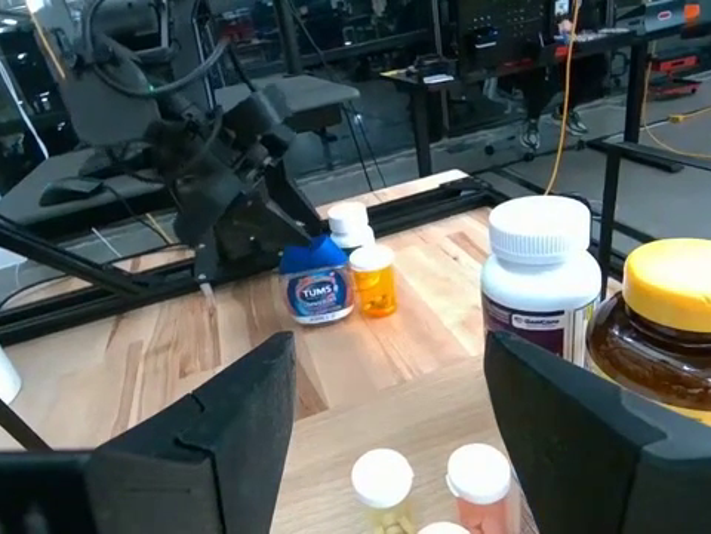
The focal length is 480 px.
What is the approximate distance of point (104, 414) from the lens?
433mm

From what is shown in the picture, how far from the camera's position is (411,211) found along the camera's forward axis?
2.278ft

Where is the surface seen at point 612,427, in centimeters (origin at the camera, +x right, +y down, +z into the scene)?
(3.4, 2.1, 6.3)

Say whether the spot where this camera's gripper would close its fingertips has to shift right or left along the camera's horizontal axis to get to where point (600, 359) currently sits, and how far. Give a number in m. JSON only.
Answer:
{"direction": "right", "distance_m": 0.091}

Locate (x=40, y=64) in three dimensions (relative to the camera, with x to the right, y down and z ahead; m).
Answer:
(-2.002, -1.285, 3.008)

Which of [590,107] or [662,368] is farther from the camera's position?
[590,107]

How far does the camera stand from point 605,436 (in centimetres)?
6.4

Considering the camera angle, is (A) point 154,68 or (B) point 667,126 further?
(B) point 667,126

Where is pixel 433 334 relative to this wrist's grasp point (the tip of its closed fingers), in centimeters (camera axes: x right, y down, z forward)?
(6.4, 4.5, 34.5)

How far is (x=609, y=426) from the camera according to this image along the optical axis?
0.063 m

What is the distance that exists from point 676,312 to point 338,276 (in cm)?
33.8

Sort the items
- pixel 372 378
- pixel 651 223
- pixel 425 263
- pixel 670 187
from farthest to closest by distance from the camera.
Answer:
1. pixel 670 187
2. pixel 651 223
3. pixel 425 263
4. pixel 372 378

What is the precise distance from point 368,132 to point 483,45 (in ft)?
4.946

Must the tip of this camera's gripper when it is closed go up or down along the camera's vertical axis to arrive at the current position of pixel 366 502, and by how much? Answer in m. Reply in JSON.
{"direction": "down", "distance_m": 0.081}

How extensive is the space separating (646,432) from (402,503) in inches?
6.49

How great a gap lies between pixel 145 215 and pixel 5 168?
2.983 m

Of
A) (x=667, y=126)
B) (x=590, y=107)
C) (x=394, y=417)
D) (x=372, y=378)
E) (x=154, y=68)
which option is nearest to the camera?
(x=394, y=417)

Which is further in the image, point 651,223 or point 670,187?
point 670,187

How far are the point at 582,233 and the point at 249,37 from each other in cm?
344.1

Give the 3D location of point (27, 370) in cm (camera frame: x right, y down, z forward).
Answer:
(-36.3, 11.4, 52.3)

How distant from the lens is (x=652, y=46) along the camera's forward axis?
2744 mm

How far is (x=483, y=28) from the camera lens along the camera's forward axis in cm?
210.4

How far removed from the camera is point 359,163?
11.659 ft

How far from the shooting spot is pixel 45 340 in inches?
22.52

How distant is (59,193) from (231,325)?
57.3cm

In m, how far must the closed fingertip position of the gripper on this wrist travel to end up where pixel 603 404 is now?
0.048

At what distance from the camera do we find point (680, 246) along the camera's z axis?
189 mm
